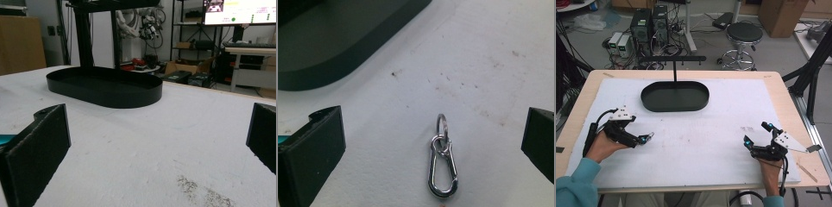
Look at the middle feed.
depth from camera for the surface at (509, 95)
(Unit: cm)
19 centimetres
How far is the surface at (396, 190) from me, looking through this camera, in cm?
14 centimetres
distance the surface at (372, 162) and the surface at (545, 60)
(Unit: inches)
9 inches
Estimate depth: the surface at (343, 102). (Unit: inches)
7 inches
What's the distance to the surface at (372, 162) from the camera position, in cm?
15 centimetres
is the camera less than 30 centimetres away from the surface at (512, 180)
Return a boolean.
True
